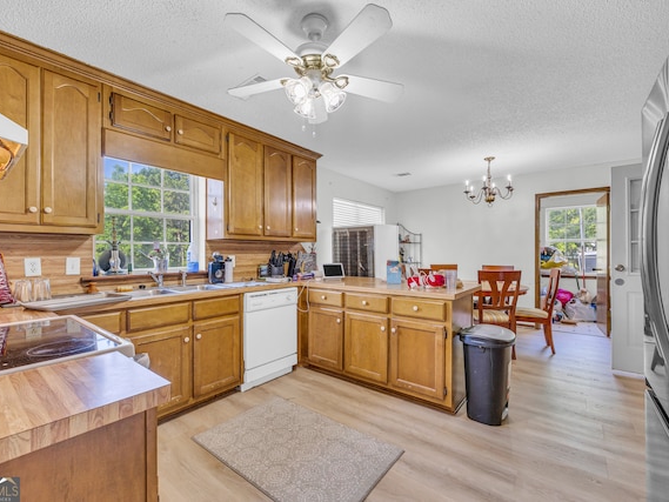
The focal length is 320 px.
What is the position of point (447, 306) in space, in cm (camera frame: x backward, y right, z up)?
(-237, 80, -40)

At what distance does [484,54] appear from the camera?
81.7 inches

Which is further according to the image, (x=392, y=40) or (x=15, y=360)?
(x=392, y=40)

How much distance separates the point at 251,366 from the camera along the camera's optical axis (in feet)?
9.02

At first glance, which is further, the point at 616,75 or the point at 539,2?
the point at 616,75

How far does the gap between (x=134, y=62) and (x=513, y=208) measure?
5.53 m

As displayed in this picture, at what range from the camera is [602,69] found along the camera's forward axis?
2281 mm

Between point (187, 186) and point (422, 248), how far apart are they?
4.67 m

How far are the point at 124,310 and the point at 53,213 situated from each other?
2.47 ft

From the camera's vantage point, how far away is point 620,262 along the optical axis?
319cm

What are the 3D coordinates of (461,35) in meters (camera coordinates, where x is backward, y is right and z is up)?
(-1.89, 0.72, 1.23)

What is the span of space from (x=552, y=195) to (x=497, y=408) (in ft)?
13.7

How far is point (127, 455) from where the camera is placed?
28.4 inches

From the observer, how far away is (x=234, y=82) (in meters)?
2.33

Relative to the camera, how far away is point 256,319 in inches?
110

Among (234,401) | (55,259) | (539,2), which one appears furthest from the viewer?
(234,401)

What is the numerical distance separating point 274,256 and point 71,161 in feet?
6.55

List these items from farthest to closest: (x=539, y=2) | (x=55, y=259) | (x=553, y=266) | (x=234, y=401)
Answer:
(x=553, y=266)
(x=234, y=401)
(x=55, y=259)
(x=539, y=2)

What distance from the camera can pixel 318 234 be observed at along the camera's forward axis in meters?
4.37

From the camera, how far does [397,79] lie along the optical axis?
7.74 feet

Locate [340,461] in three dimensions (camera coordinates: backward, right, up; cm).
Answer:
(-185, 3, -119)

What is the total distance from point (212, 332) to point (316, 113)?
1.78 metres

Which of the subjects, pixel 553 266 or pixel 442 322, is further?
pixel 553 266
